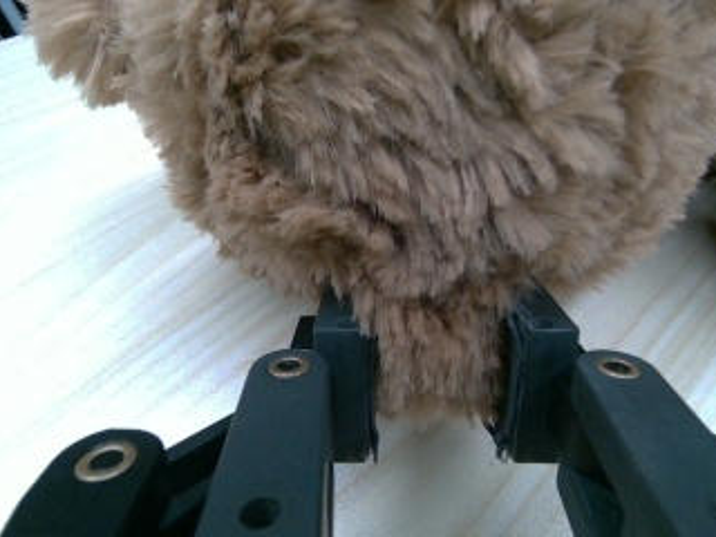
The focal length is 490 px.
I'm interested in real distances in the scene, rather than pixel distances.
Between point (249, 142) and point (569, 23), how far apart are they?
51mm

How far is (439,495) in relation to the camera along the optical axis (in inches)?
4.34

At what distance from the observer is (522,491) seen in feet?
0.36

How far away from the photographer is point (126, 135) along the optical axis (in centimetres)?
22.4

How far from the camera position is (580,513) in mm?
67

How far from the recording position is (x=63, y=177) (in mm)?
207

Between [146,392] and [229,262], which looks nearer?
[146,392]

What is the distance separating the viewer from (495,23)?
0.214 ft

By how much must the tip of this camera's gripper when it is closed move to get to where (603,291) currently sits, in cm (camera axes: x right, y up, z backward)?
(5.9, 0.0, -3.0)

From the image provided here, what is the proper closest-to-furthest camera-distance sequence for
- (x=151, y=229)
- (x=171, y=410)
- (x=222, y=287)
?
(x=171, y=410) < (x=222, y=287) < (x=151, y=229)

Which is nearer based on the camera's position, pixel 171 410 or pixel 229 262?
pixel 171 410

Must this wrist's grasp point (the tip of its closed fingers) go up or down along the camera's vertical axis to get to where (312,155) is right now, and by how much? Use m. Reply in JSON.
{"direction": "up", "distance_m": 0.025}

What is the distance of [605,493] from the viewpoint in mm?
65

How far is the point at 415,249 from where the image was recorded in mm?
80

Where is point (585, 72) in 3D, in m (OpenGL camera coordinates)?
(0.034, 0.029, -0.071)

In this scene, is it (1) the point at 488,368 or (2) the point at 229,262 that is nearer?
(1) the point at 488,368

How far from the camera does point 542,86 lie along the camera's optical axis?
69 millimetres

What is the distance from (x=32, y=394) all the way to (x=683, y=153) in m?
0.17

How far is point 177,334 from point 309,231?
0.09 m

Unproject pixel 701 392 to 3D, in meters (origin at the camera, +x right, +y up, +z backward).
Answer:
(0.088, -0.032, -0.119)

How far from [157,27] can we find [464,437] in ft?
0.35

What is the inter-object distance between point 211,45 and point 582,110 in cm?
5.7

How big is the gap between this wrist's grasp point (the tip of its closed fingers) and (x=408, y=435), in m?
0.04

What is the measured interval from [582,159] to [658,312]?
3.38 inches

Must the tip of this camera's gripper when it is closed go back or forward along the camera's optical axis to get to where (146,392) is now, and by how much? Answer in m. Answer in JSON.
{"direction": "forward", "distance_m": 0.023}

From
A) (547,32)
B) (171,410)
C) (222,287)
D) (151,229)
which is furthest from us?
(151,229)

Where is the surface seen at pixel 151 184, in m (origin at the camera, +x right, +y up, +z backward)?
(-0.082, 0.034, -0.198)
